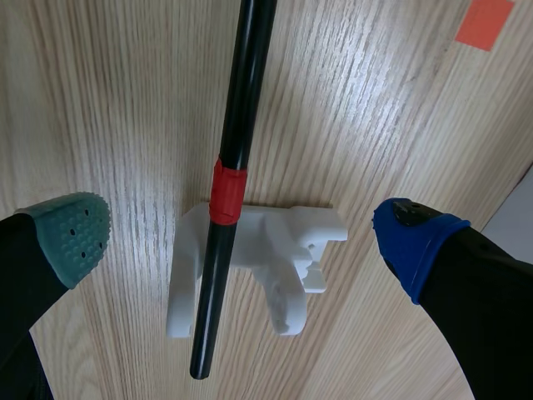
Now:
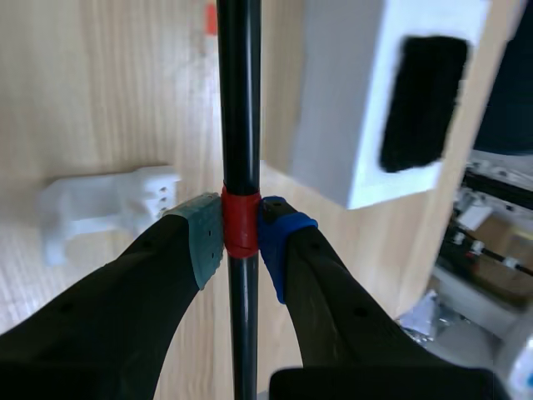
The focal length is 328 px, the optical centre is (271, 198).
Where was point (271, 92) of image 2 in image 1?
[501, 137]
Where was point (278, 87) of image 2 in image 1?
[516, 130]
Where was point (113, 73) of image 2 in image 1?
[306, 82]
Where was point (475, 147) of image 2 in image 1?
out of view
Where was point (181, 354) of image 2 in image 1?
[266, 389]
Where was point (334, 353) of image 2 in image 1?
on the gripper
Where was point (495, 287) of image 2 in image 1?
out of view
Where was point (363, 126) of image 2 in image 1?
out of view
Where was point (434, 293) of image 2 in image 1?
out of view
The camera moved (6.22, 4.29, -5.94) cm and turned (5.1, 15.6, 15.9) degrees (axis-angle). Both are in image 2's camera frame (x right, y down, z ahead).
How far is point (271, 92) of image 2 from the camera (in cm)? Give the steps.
In image 1: (501, 137)
Lens distortion: small
With the camera's turn undone = (501, 137) rotated by (-5.1, -15.6, -15.9) degrees = (368, 132)
Parallax in x = 368 - 271 = 97 px
Pixels from centre = 368 - 271 = 97 px
Depth = (focal length * move right - pixels from centre * move ahead) / parallax = (328 * 6.22 - 97 * (-5.94)) / 97 = (2040.16 - (-576.18)) / 97 = 2616.34 / 97 = 27.0 cm
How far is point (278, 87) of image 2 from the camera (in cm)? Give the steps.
In image 1: (516, 130)
Lens distortion: small
With the camera's turn undone = (516, 130) rotated by (-5.1, -15.6, -15.9) degrees = (377, 123)
Parallax in x = 377 - 278 = 99 px
Pixels from centre = 377 - 271 = 106 px
Depth = (focal length * move right - pixels from centre * move ahead) / parallax = (328 * 6.22 - 106 * (-5.94)) / 99 = (2040.16 - (-629.64)) / 99 = 2669.8 / 99 = 27.0 cm
